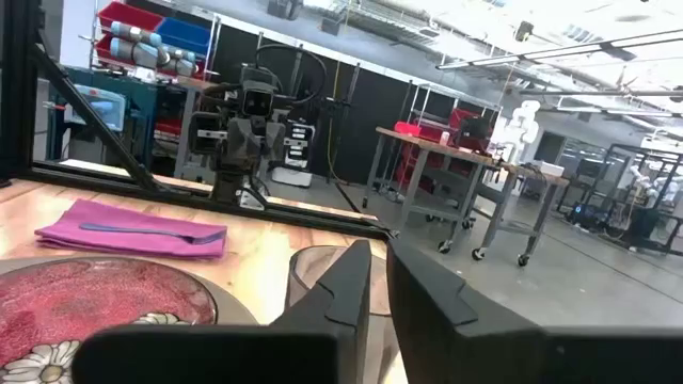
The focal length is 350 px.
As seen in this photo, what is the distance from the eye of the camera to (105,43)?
2.242m

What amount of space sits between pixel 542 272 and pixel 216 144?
12.594ft

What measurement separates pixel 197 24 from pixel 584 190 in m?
6.235

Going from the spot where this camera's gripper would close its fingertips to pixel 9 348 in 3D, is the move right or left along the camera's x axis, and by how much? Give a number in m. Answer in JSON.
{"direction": "left", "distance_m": 0.276}

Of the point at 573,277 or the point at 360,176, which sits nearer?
the point at 573,277

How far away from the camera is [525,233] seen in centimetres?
349.5

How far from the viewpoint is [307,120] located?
181.35 inches

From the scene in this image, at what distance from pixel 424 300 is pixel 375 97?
4933 mm

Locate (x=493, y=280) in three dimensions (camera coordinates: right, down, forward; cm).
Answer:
(130.9, 75.2, 298.9)

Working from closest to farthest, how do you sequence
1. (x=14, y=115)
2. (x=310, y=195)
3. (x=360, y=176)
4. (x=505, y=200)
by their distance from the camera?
(x=14, y=115) → (x=505, y=200) → (x=310, y=195) → (x=360, y=176)

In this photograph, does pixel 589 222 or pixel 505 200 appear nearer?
pixel 505 200

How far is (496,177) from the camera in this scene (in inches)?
134.97

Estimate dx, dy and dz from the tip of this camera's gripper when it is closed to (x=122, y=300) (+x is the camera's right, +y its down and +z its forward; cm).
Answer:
(-24.3, 9.4, 25.0)

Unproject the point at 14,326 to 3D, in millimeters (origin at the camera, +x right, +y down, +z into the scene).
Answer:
(-281, 114, 293)

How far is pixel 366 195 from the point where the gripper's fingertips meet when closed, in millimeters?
4348

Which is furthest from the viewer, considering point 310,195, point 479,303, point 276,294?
point 310,195

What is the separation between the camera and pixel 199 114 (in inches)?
19.86

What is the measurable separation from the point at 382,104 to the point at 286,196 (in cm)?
201.9

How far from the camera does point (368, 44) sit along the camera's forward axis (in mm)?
5064

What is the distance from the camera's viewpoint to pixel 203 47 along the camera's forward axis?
365.2 cm

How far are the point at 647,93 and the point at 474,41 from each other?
281.6 cm

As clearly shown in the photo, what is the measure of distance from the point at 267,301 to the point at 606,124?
6.750 m

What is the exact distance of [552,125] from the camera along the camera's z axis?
559.0 cm

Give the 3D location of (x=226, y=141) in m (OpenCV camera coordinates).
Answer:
(-0.179, -0.081, 0.531)

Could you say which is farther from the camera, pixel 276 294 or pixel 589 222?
pixel 589 222

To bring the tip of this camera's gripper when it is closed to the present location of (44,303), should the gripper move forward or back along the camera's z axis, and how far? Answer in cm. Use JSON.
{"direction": "forward", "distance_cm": 21.7}

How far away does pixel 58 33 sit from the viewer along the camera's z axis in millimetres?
3393
